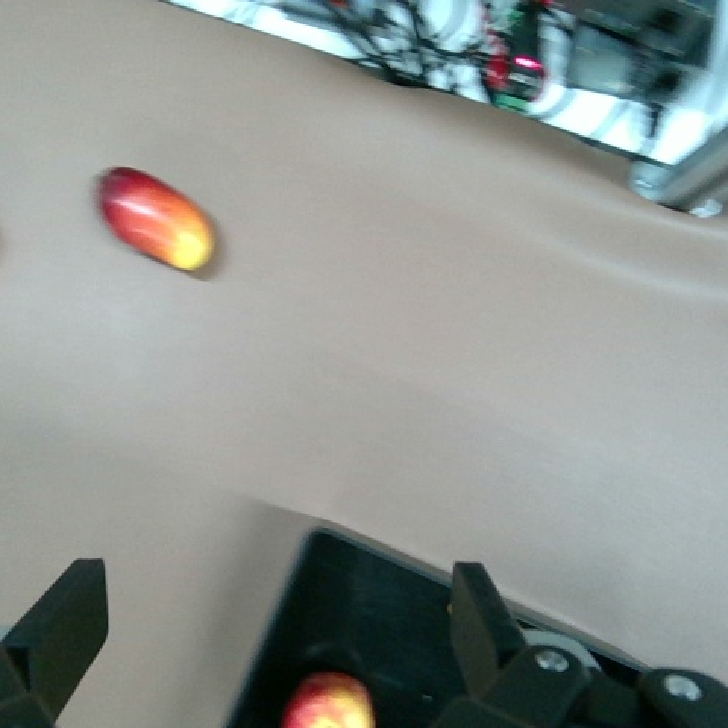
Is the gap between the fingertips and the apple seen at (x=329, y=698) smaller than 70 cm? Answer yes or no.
Yes

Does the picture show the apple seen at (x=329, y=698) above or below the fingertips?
Below

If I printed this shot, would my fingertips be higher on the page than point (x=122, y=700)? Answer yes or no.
Yes

